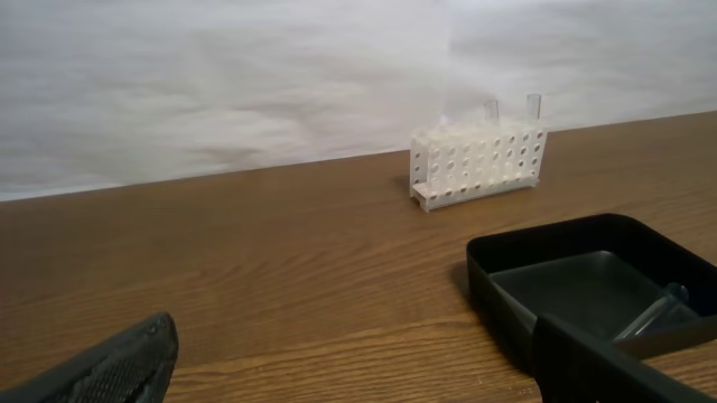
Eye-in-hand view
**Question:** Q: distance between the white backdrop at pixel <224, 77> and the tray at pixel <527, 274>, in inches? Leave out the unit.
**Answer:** 19.3

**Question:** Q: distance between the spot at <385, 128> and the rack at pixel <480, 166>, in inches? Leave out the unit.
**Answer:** 8.1

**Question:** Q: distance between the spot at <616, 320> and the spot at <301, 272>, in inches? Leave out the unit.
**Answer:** 11.5

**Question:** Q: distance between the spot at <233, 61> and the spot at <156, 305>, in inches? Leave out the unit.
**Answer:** 14.3

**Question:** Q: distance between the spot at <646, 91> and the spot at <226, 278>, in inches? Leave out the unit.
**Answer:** 32.3

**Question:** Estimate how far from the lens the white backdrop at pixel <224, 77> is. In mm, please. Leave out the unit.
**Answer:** 550

